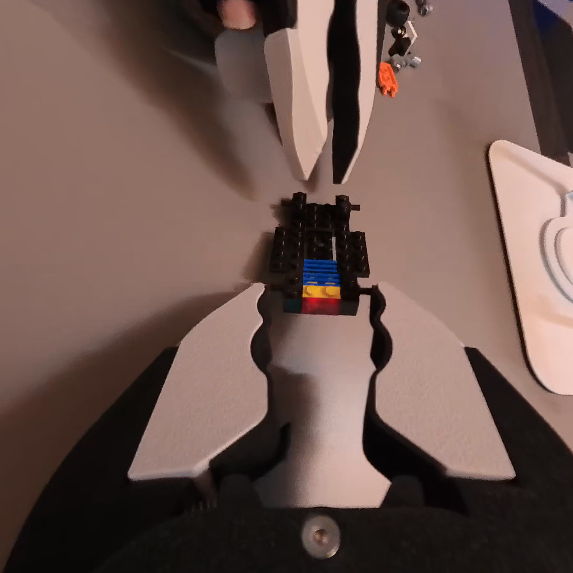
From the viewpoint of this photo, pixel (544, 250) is 0.252 meters away.
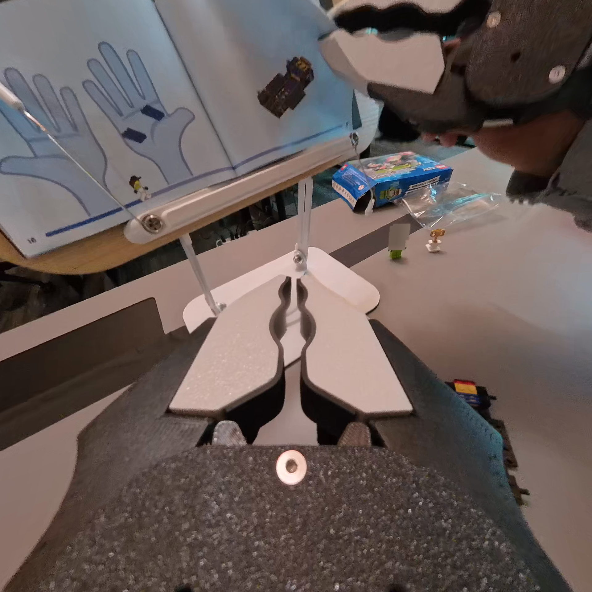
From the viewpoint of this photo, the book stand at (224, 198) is 0.170 meters away.
